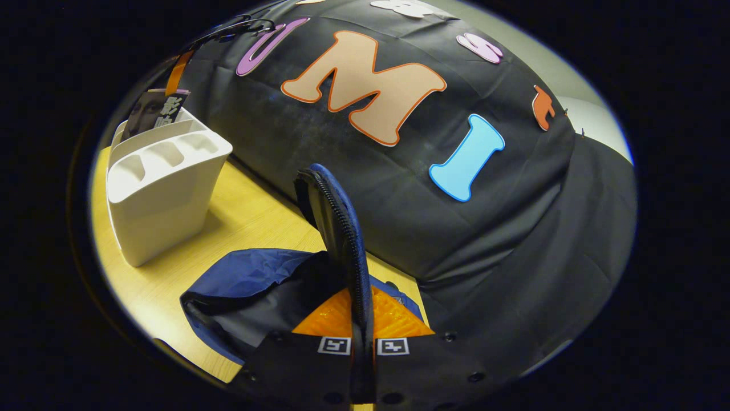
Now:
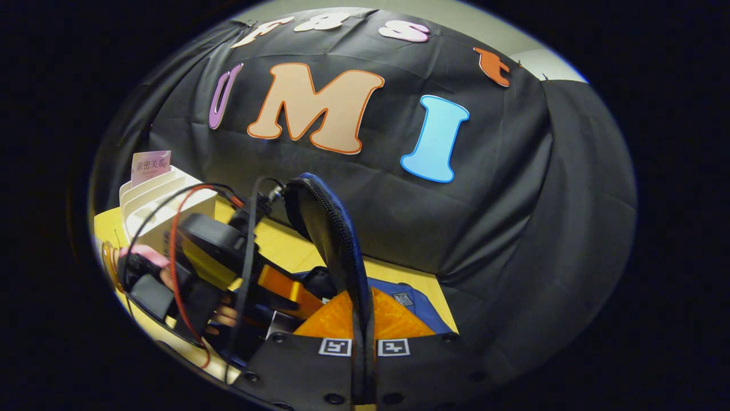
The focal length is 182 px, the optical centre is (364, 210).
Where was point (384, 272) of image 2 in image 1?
[375, 268]
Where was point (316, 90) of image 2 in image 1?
[376, 69]
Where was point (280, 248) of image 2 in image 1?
[276, 221]
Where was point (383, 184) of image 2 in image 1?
[404, 184]
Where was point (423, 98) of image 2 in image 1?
[472, 116]
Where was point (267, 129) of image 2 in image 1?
[305, 91]
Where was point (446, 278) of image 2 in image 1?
[424, 284]
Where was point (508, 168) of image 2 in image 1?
[515, 203]
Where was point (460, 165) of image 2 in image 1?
[478, 189]
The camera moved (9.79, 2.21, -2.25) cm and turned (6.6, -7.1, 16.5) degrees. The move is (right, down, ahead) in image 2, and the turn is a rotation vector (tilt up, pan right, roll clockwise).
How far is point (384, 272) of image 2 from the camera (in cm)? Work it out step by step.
In image 1: (375, 268)
Lens distortion: too large to triangulate
Depth by eye ≈ 54.6 cm
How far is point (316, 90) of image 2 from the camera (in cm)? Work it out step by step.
In image 1: (376, 69)
Lens distortion: too large to triangulate
Depth by eye ≈ 40.0 cm
